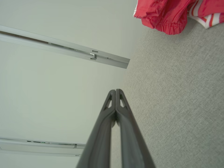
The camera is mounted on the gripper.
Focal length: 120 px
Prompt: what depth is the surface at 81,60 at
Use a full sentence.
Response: The estimated depth of the surface at 81,60 from the camera is 29 inches.

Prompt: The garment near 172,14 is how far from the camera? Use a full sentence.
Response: The range from the camera to the garment near 172,14 is 6 inches.

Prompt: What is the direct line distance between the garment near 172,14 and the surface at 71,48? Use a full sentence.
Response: The distance from the garment near 172,14 to the surface at 71,48 is 25 inches.

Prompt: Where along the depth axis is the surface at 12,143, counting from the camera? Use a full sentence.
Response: In camera coordinates, the surface at 12,143 has a depth of 43 inches.

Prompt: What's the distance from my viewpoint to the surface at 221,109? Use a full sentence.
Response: From the lens, the surface at 221,109 is about 5 inches away.

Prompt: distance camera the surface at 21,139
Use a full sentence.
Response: The surface at 21,139 sits 45 inches from the camera.

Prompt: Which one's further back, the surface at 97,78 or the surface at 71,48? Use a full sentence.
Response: Between the surface at 97,78 and the surface at 71,48, the one lying at greater depth is the surface at 97,78.

